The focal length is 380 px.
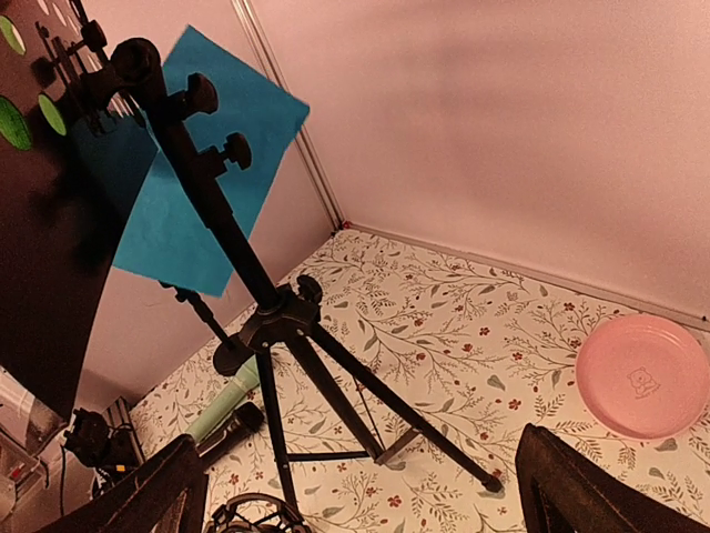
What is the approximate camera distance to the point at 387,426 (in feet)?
1.631

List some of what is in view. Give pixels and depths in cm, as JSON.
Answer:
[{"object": "tripod legs", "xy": [384, 389], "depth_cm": 31.3}]

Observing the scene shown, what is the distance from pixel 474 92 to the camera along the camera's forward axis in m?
0.510

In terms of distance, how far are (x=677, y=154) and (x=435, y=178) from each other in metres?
0.429

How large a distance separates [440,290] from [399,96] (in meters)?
0.356

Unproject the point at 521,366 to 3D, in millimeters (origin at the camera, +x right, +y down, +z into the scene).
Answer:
(236, 147, 492)

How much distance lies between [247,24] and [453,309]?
29.78 inches

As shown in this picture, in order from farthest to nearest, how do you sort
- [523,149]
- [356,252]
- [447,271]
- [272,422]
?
[356,252]
[447,271]
[523,149]
[272,422]

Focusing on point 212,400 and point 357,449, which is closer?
point 357,449

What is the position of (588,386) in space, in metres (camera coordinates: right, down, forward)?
(0.305, 0.161, 0.416)

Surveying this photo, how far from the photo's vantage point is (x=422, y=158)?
0.676 meters

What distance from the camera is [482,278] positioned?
66.4cm

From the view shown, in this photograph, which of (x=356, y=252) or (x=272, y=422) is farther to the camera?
(x=356, y=252)

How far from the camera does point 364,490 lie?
429 mm

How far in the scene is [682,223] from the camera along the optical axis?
1.236ft

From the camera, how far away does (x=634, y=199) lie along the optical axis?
1.374 ft

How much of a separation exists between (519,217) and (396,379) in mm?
335

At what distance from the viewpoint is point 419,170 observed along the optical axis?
0.703 m
